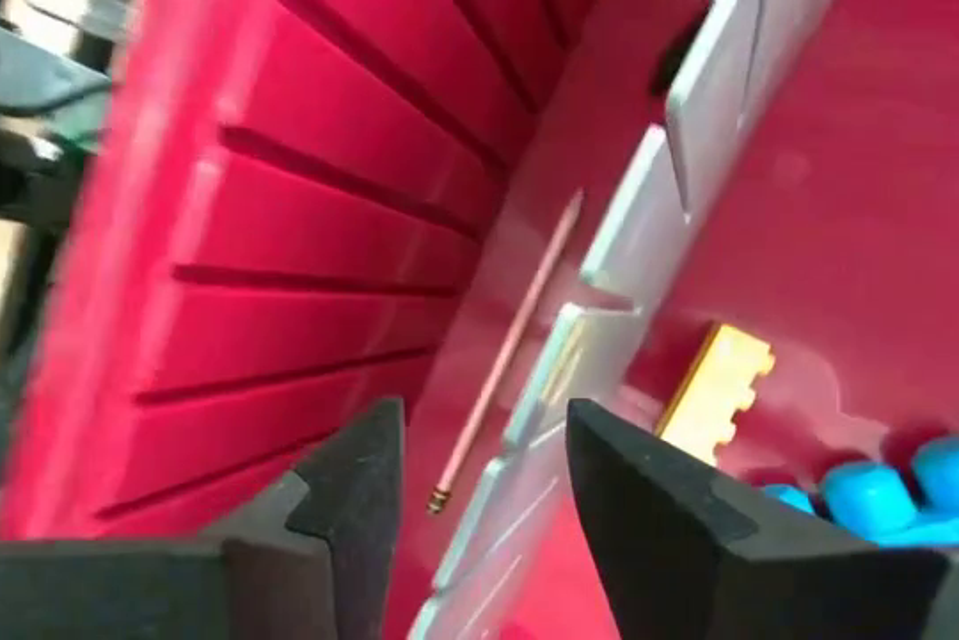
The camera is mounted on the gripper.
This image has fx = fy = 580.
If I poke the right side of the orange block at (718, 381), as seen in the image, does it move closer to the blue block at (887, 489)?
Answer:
no
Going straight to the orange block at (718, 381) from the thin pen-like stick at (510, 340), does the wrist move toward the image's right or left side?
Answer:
right
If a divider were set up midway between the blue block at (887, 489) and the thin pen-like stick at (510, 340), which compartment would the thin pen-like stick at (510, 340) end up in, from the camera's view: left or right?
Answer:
left
